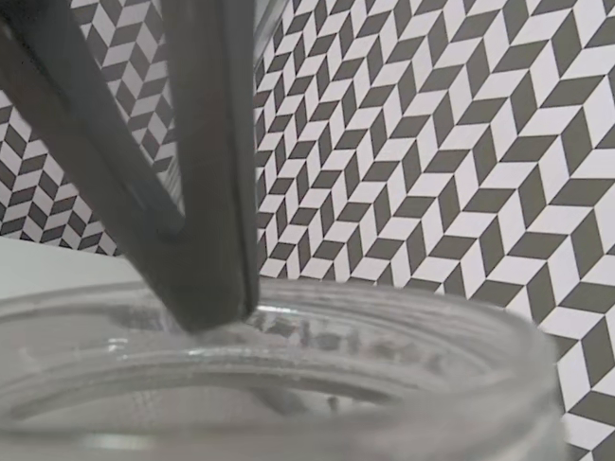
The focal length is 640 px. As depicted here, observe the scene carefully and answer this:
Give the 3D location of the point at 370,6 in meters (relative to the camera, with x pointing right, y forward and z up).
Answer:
(0.044, 0.577, 0.169)

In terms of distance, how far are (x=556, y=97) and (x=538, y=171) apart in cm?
4.3

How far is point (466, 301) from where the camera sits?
1.428 ft

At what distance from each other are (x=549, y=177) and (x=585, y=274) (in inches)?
2.44

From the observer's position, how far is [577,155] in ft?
1.411

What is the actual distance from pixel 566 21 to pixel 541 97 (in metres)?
0.043

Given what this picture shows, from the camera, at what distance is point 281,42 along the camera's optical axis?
25.67 inches

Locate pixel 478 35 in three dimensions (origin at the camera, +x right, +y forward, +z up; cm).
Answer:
(10.9, 50.0, 12.2)

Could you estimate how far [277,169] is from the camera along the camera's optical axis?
0.621 m

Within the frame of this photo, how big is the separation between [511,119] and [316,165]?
0.551 ft

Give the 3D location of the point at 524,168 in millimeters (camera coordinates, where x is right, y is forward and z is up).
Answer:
(128, 451, 33)

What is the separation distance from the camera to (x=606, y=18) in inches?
17.36

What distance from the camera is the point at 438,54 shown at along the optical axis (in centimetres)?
52.1

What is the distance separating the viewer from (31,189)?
653 millimetres

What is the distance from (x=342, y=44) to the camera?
0.593 metres

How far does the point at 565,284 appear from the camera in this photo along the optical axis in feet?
1.361

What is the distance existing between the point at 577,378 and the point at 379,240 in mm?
168
